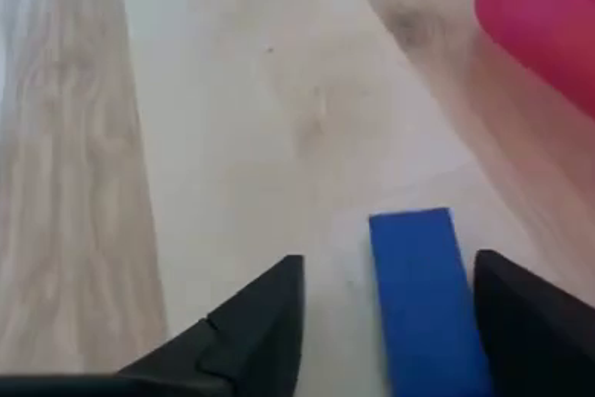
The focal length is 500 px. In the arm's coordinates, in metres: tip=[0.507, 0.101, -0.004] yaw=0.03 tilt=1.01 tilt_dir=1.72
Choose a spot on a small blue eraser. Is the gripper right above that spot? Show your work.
Small blue eraser: pixel (424, 319)
Where the gripper would land: (384, 276)
Error right in the image ~ 0.008 m
Error up in the image ~ -0.014 m
Image right, in the arm's axes = (cos(yaw), sin(yaw)) = (cos(0.03), sin(0.03)) = (1.000, 0.030)
Image up, in the arm's axes = (-sin(yaw), cos(yaw)) = (-0.030, 1.000)
Move = error right * image right + error up * image up = 0.008 * (1.000, 0.030) + (-0.014) * (-0.030, 1.000) = (0.008, -0.014) m
Goal = tip + move = (0.507, 0.101) + (0.008, -0.014) = (0.515, 0.087) m
Distance to move = sqrt(0.008**2 + (-0.014)**2) = 0.016 m
Lined up (within 0.02 m)? 0.016 < 0.02, so yes
